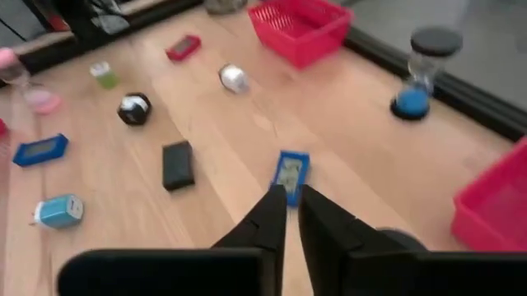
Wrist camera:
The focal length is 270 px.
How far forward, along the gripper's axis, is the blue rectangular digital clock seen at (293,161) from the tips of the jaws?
18.5 centimeters.
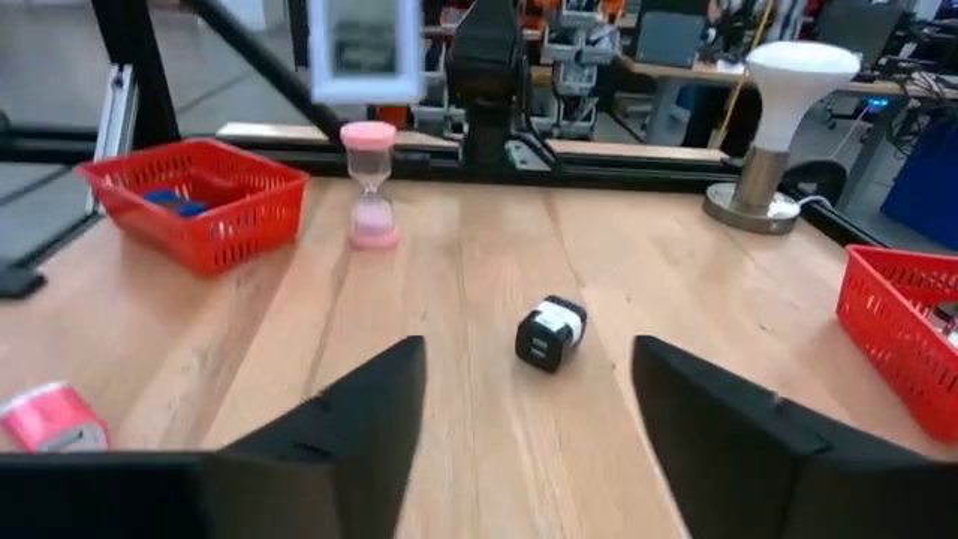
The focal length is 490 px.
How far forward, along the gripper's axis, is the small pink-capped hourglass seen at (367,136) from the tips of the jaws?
29.6 centimeters.
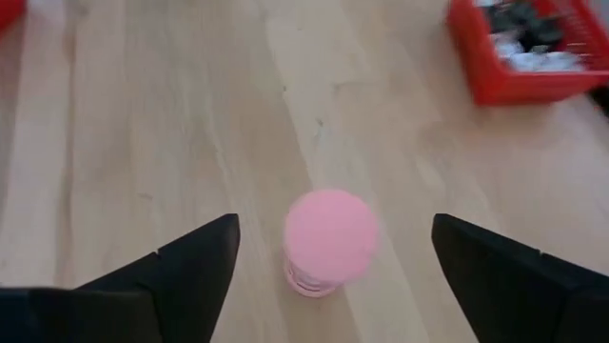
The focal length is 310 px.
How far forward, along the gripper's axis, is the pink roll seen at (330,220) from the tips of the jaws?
3.0 centimeters.
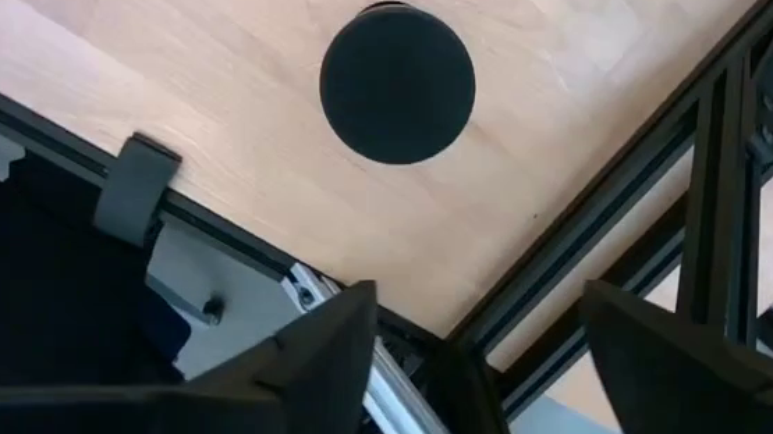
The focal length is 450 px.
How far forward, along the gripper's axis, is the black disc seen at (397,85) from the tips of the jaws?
4.6 centimeters.
